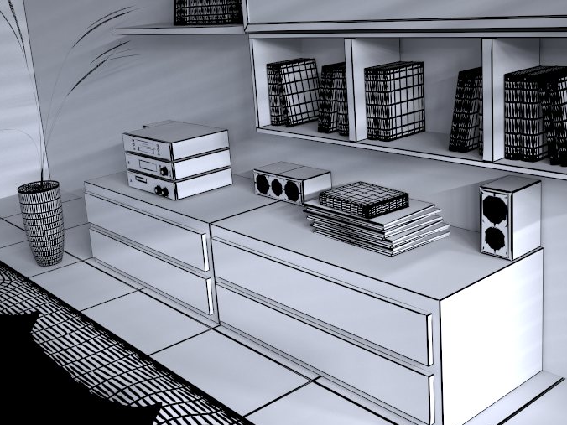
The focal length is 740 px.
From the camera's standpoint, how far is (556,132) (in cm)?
213

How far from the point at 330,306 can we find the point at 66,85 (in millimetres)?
3196

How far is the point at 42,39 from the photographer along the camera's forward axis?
511 centimetres

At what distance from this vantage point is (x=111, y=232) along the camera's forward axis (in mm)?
3728

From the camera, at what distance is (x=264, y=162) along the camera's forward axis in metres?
3.54

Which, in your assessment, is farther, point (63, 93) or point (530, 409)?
point (63, 93)

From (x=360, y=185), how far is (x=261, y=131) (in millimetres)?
502

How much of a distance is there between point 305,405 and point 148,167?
1438 mm

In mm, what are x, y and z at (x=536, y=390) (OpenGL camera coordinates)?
(830, -582, -2544)

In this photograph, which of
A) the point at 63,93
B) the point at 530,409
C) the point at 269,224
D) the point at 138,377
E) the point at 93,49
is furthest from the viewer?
the point at 63,93

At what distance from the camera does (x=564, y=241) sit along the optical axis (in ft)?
8.08

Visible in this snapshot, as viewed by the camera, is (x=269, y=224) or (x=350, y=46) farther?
(x=269, y=224)

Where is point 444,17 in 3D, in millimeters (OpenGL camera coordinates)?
(483, 586, -2213)

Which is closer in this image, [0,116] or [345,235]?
[345,235]

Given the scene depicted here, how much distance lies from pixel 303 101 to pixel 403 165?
1.60ft

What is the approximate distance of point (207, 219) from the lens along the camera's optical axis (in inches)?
121

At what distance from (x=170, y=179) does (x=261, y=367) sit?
99cm

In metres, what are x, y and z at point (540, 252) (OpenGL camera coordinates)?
(0.85, -0.13, -2.52)

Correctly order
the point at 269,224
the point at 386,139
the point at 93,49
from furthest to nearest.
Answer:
1. the point at 93,49
2. the point at 269,224
3. the point at 386,139

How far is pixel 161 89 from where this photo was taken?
13.4 ft

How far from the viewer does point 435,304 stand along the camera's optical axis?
220 cm

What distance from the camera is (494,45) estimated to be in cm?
215

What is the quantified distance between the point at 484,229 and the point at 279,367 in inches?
35.5
